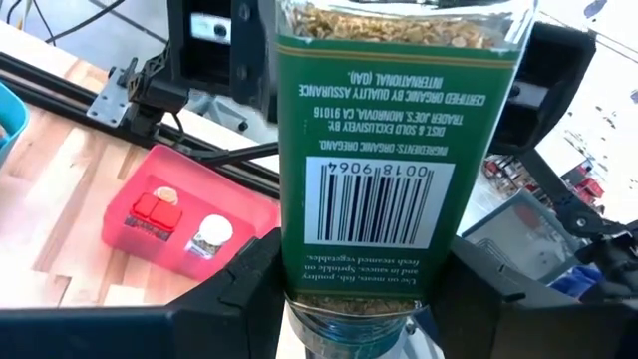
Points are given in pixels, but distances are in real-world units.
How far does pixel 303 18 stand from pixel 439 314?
0.250 ft

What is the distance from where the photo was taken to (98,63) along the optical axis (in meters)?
1.91

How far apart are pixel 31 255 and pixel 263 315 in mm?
480

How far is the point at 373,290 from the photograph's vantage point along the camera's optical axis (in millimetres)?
88

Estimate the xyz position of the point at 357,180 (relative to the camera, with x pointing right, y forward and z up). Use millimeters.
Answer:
(8, 70, 0)

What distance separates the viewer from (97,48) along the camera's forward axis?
199.3cm

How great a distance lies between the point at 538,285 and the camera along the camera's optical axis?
0.07 m

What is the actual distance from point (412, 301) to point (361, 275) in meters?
0.02

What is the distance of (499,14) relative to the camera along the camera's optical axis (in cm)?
5.4

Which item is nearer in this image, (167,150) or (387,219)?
(387,219)

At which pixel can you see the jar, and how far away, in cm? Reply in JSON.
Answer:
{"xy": [393, 150], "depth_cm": 6.7}

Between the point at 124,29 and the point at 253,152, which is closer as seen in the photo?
the point at 253,152

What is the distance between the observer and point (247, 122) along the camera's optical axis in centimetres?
235.4

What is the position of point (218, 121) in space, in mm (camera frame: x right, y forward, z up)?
(-655, 2049, 390)

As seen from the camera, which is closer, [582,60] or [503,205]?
[582,60]

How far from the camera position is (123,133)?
0.59m

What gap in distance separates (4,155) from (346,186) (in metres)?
0.50

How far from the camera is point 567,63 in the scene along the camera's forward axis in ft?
0.48
